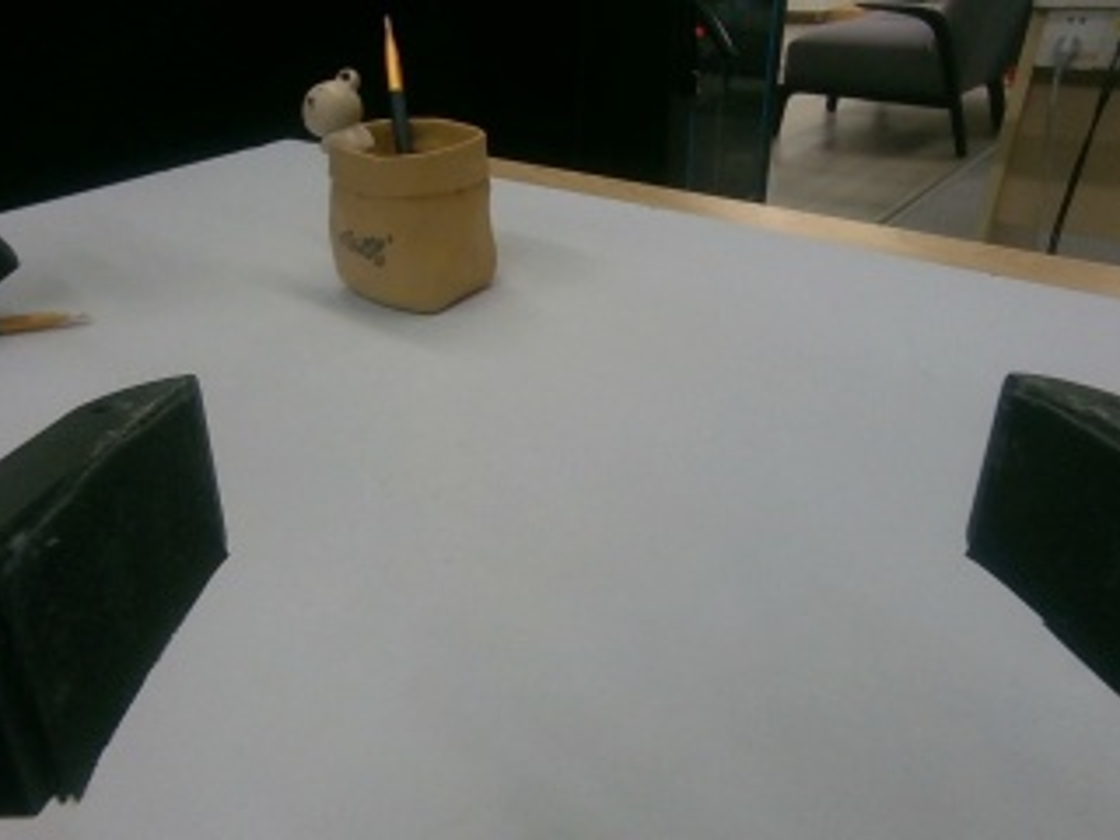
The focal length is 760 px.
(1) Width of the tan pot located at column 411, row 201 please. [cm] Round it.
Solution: Roughly 8 cm.
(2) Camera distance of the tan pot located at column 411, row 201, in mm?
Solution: Roughly 344 mm.
